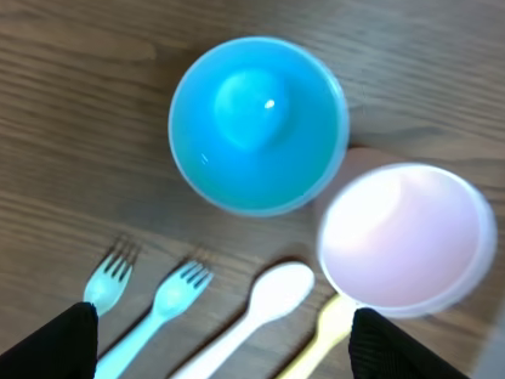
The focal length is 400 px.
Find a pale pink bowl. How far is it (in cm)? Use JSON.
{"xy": [408, 222], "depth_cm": 23.5}
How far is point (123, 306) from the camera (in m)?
0.30
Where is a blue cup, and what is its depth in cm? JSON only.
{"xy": [259, 122], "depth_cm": 24.7}
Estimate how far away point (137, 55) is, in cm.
24.4
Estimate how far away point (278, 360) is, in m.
0.30
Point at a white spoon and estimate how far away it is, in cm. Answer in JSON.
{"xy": [287, 282], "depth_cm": 27.3}
